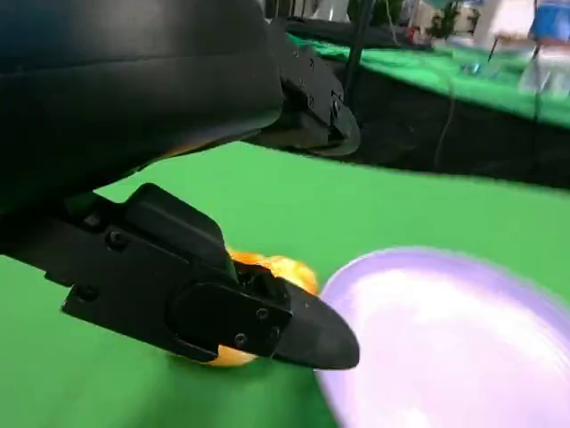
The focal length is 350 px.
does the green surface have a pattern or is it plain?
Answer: plain, no pattern
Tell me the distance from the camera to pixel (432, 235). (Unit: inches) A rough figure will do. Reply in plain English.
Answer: From the viewpoint of this photo, pixel (432, 235) is 15 in away.
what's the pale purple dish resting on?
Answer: the green surface
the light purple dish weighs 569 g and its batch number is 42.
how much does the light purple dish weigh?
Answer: the light purple dish weighs 569 g.
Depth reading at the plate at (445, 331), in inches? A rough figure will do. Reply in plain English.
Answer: The camera's distance to the plate at (445, 331) comes out to 10 in.
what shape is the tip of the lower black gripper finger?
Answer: it's rounded at the end.
